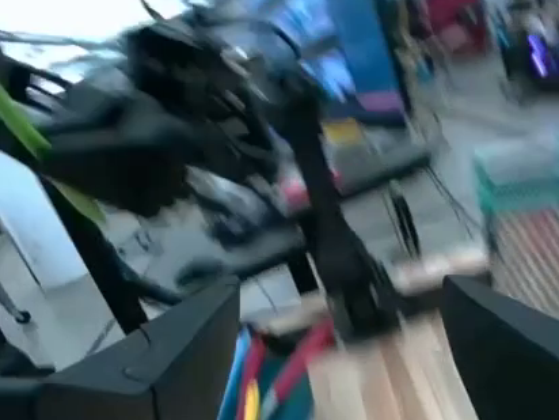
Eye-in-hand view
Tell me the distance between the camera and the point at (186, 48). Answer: 27.9 cm
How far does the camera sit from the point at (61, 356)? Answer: 304.5 cm
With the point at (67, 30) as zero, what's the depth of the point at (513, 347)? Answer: -439.1 cm
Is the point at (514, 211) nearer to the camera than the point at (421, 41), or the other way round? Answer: the point at (514, 211)
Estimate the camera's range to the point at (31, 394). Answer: 3.6 cm
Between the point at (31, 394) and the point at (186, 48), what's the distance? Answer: 27.2 cm
